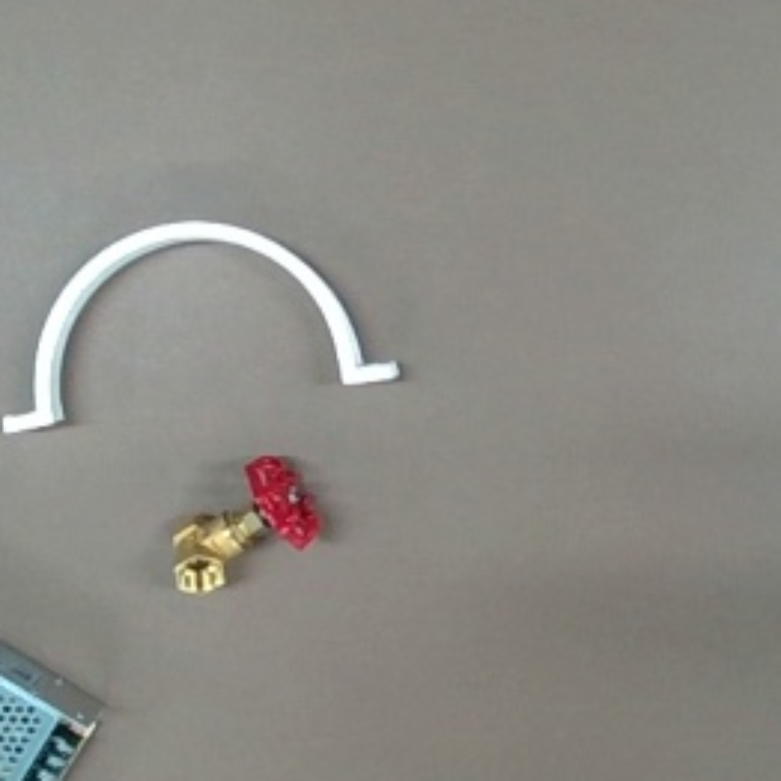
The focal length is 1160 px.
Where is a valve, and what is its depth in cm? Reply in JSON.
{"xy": [284, 508], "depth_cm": 56.7}
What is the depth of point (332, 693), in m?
0.62
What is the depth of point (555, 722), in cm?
62.8
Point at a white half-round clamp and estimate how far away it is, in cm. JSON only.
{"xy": [165, 236], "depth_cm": 58.3}
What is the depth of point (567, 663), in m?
0.62
